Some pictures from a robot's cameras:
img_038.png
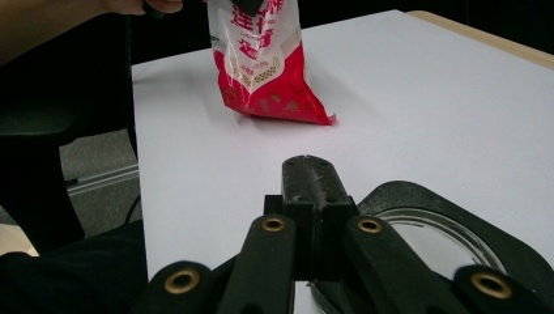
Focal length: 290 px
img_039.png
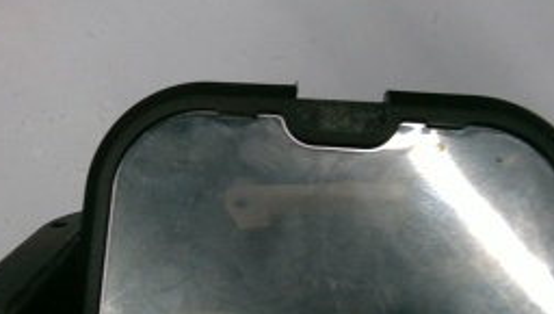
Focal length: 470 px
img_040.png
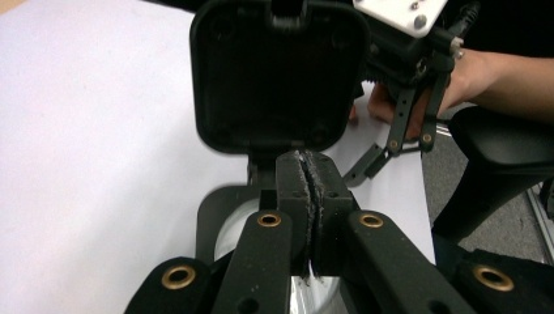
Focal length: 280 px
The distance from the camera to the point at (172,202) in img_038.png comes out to 244 millimetres.
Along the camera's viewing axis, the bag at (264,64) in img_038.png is 269 millimetres out.
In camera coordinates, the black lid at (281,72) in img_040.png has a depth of 122 millimetres.
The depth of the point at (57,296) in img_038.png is 260 millimetres.
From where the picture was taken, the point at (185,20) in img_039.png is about 170 millimetres away.
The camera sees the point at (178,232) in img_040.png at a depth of 211 millimetres.
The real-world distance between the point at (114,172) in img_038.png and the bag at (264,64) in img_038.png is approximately 1165 millimetres.
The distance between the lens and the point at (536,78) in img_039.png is 166 millimetres.
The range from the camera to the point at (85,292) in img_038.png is 265 millimetres.
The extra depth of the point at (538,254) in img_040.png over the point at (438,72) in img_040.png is 759 millimetres.
